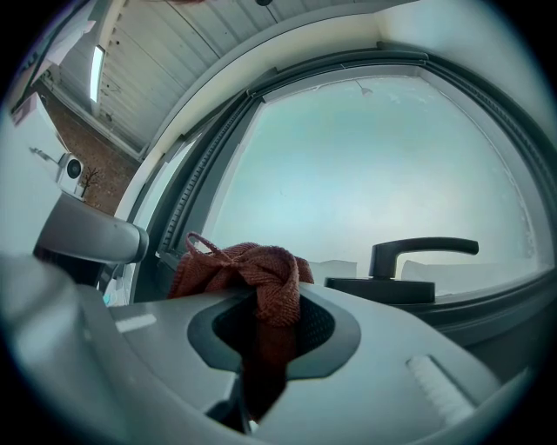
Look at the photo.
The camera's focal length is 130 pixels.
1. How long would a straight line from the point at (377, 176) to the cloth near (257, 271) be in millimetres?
223
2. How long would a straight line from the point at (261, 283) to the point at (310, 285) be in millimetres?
37
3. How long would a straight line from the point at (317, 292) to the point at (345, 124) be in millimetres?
353
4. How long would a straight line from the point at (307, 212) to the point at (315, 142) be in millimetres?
178
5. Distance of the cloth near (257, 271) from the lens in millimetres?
86
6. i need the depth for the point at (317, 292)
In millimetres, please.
80
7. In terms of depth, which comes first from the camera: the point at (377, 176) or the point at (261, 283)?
point at (261, 283)
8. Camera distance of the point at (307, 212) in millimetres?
211
